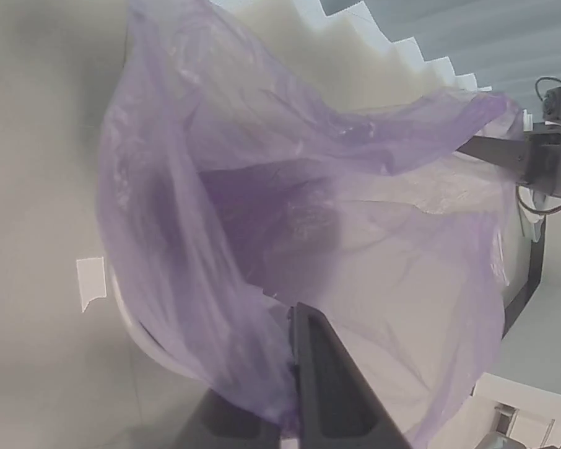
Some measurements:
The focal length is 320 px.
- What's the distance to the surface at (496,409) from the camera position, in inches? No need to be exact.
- 75 inches
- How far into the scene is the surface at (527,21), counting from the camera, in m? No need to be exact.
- 0.48 metres
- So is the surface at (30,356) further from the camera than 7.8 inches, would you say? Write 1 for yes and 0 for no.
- 1
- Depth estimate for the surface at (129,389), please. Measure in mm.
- 482 millimetres
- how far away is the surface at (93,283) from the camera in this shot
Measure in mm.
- 416 millimetres
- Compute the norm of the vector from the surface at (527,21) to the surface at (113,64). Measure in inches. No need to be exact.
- 31 inches
